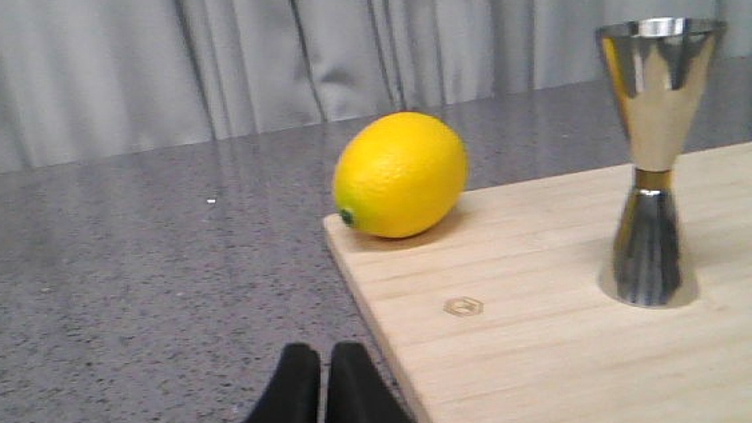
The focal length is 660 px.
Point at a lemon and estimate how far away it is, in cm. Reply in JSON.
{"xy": [400, 174], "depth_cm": 34.1}
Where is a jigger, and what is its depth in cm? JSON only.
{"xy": [652, 162], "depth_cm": 27.3}
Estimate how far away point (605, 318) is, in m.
0.278
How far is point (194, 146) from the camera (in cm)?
70.8
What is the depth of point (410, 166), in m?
0.343
